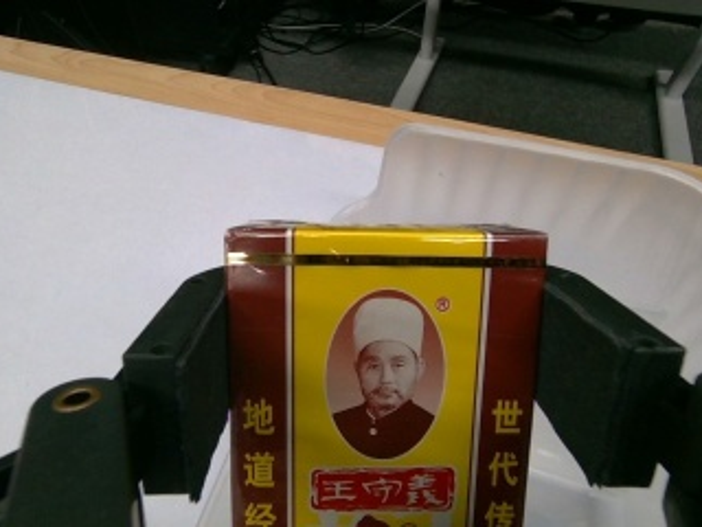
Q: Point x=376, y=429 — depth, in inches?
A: ~3.3 inches.
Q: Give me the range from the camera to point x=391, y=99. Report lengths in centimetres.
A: ~145.7 centimetres.
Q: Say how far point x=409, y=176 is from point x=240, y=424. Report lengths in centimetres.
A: ~15.0 centimetres.
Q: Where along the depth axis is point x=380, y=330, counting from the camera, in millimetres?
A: ~82 millimetres.
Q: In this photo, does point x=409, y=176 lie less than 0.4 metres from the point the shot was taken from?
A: Yes.
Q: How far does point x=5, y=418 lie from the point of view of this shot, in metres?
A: ~0.210 metres.
